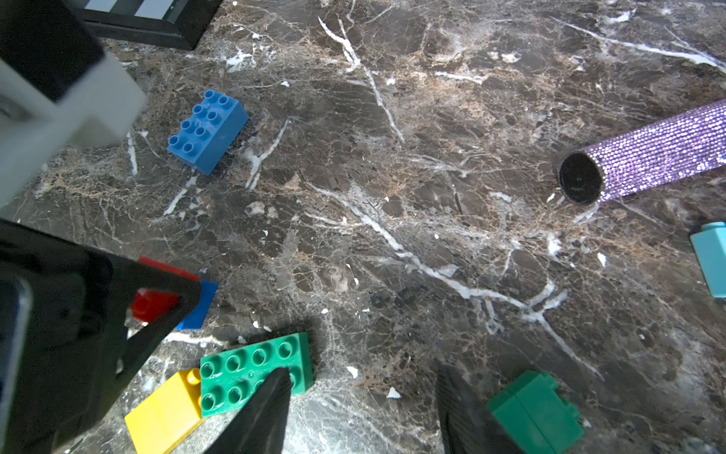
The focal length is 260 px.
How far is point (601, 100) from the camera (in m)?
0.211
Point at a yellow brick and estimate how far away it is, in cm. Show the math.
Position in the image: (165, 418)
Edges: (152, 393), (188, 434)
Apparent size = sqrt((188 - 152)^2 + (434 - 393)^2) = 55 px
True size ≈ 3.4 cm
Depth = focal length * true size / apparent size = 260 * 3.4 / 55 = 16.1 cm
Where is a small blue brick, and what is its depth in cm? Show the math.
Position in the image: (208, 133)
Edges: (184, 163), (230, 97)
Apparent size = sqrt((230 - 184)^2 + (163 - 97)^2) = 80 px
True size ≈ 6.4 cm
Depth = focal length * true size / apparent size = 260 * 6.4 / 80 = 20.8 cm
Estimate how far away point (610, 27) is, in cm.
23.2
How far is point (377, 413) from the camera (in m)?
0.160
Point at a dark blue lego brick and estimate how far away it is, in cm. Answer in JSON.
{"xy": [193, 322], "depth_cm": 17.6}
